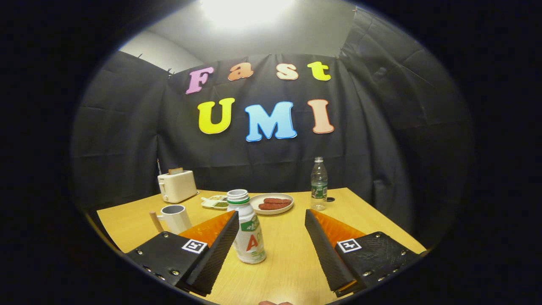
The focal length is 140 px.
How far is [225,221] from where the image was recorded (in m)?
0.114

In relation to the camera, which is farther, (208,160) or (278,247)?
(208,160)

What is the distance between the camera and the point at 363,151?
32.13 inches

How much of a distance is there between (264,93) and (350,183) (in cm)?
94.8

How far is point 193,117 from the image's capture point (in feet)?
2.928

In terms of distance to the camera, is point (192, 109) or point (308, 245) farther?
point (192, 109)

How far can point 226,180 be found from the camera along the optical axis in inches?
34.93

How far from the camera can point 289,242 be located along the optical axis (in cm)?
29.8

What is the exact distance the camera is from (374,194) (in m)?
0.753

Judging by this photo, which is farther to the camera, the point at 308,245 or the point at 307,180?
the point at 307,180

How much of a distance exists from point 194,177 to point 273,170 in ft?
1.919

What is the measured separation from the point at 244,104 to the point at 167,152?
0.755 metres

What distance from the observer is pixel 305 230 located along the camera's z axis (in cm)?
35.7

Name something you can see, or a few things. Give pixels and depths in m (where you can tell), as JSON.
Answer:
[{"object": "white toaster", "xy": [177, 185], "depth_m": 0.550}, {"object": "wooden table", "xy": [288, 262]}, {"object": "small white juice bottle", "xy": [248, 230], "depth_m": 0.193}, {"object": "white cup", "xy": [175, 218], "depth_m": 0.255}, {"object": "clear water bottle", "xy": [319, 184]}, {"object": "small dark round coaster", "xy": [330, 199], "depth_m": 0.576}]

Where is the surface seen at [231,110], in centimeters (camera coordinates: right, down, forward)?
(-29.1, -38.4, 89.1)

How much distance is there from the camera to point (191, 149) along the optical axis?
0.888 metres

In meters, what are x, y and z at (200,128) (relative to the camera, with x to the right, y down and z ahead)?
(-0.526, -0.246, 0.891)

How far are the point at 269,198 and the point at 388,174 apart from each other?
0.797 m
